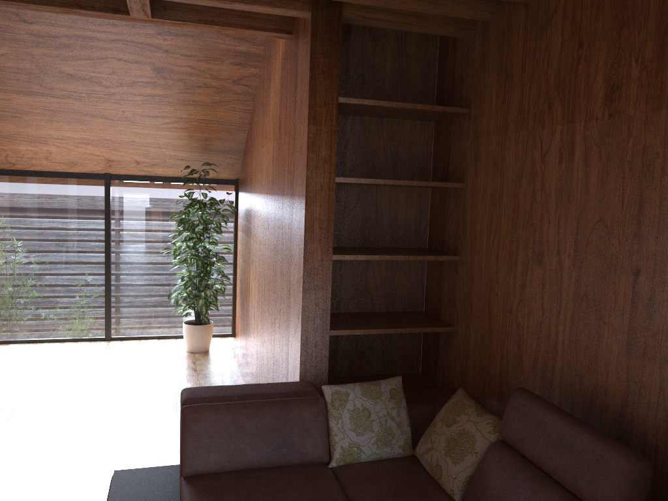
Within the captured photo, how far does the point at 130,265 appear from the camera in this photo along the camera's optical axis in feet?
17.8

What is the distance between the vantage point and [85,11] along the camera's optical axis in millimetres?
2815

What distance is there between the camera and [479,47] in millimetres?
2856

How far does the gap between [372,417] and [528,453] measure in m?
0.74

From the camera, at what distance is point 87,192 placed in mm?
5261

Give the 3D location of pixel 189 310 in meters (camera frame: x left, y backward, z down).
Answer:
(1.50, -5.64, 0.56)

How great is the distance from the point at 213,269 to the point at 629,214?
436cm

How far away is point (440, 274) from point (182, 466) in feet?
5.53

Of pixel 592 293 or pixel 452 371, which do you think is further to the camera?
pixel 452 371

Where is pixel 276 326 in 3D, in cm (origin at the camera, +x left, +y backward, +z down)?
(41, -350, 44)

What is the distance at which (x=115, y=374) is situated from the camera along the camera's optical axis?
448 centimetres

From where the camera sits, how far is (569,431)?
186 centimetres

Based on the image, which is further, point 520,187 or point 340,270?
point 340,270

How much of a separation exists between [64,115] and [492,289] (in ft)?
11.8

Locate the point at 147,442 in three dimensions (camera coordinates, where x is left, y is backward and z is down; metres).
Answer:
(1.12, -3.31, 1.08)

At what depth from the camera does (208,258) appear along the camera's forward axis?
5108 mm

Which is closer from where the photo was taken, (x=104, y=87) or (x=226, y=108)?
(x=104, y=87)

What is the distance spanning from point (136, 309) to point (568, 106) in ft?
14.7

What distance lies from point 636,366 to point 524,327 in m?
0.63

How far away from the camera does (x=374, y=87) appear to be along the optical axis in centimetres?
323

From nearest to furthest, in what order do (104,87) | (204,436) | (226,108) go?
1. (204,436)
2. (104,87)
3. (226,108)

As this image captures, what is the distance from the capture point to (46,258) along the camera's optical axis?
5227mm

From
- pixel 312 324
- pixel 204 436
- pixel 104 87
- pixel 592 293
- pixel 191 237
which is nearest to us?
pixel 592 293
